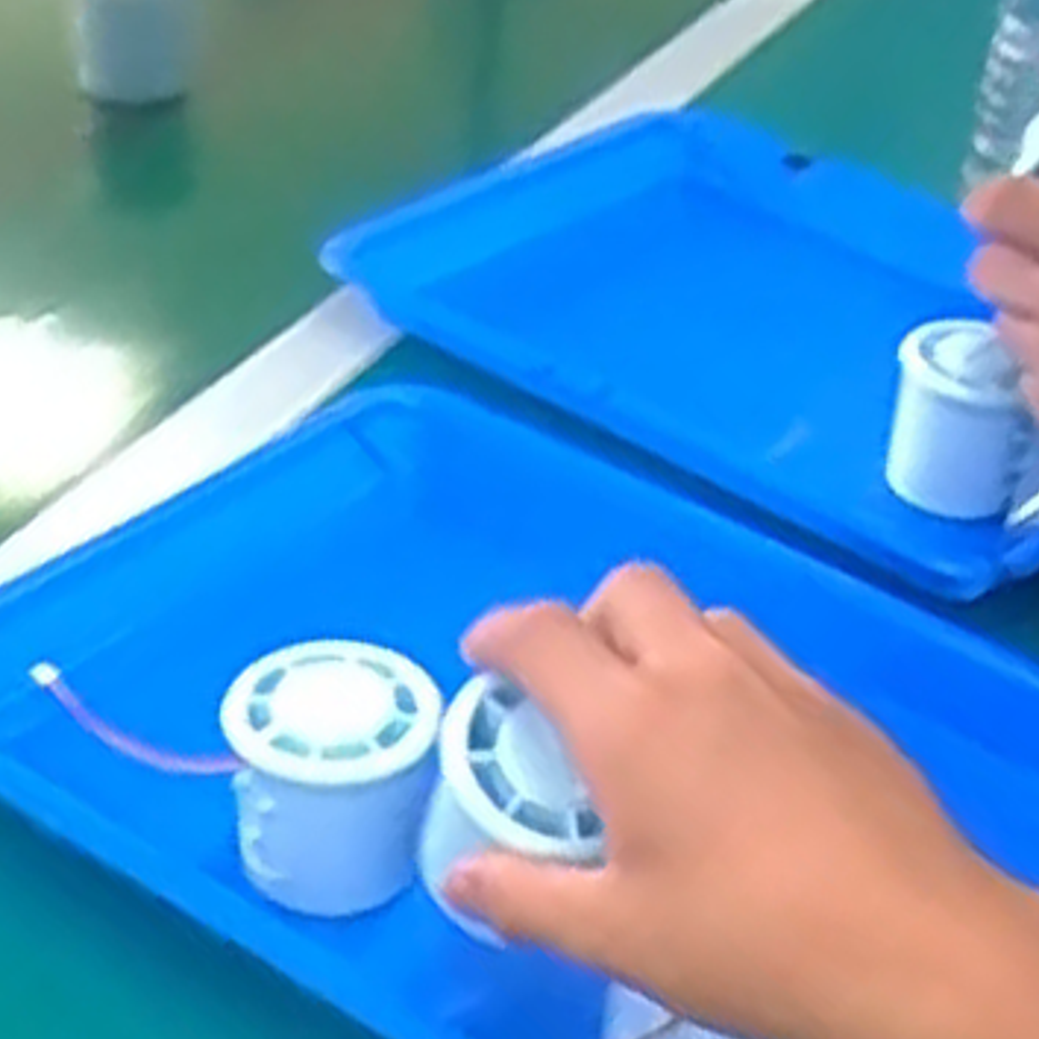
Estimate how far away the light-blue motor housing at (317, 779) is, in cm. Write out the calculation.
Edge pixels: (329, 639), (329, 919)
Actual span ≈ 7.7 cm
Span in the image = 919 - 639 = 280 px
Focal length ≈ 2040 px
Distance from the camera = focal length · actual span / span in the image = 2040 · 7.7 / 280 = 56.1 cm
